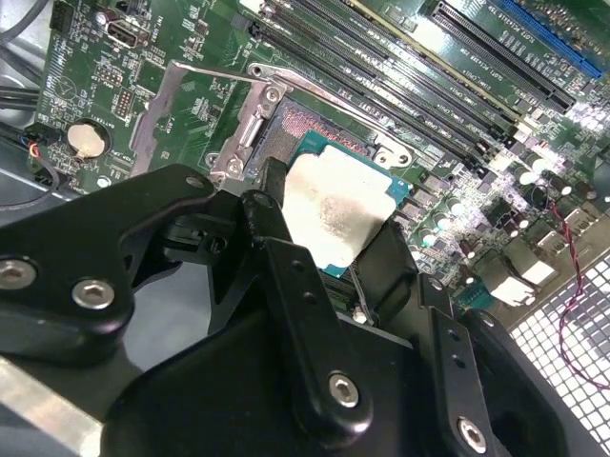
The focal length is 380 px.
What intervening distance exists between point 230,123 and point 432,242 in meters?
0.14

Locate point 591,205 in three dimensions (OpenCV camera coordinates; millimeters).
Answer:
(173, -13, 224)

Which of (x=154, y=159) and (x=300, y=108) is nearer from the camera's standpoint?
(x=300, y=108)

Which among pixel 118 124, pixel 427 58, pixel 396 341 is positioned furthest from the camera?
pixel 118 124

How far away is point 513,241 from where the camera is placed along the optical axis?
0.25 metres

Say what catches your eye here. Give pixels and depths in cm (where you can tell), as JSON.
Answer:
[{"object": "cpu", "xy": [335, 210], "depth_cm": 14.4}, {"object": "open socket", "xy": [302, 129]}]

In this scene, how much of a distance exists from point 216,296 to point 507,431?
0.266 ft

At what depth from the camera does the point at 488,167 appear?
0.20 m

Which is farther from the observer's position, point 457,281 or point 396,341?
point 457,281

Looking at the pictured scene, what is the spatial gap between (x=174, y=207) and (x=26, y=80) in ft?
0.63

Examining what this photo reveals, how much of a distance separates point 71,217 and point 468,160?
0.20 meters

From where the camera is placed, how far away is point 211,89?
199mm

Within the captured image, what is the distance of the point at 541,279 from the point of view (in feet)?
0.75

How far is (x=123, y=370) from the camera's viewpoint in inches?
2.39

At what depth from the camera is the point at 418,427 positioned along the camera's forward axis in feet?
0.23

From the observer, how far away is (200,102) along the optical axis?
203 mm

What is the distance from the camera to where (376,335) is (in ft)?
0.30

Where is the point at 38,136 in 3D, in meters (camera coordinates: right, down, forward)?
(-0.142, -0.048, 0.200)
